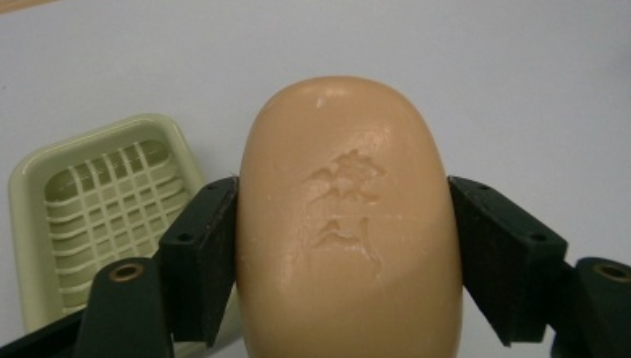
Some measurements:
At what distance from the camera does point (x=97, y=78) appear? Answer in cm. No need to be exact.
About 25 cm.
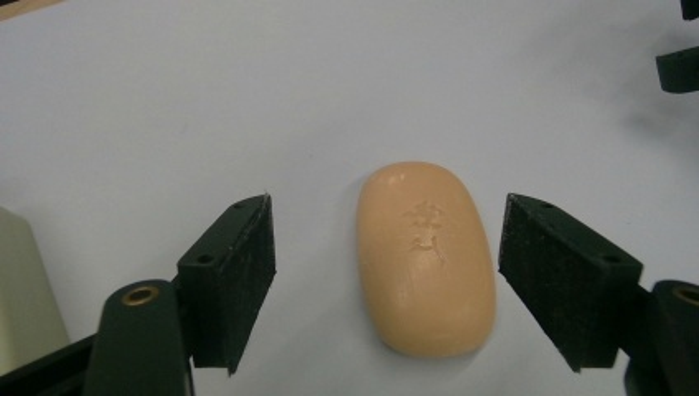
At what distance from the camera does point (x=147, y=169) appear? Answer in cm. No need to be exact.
About 20 cm.
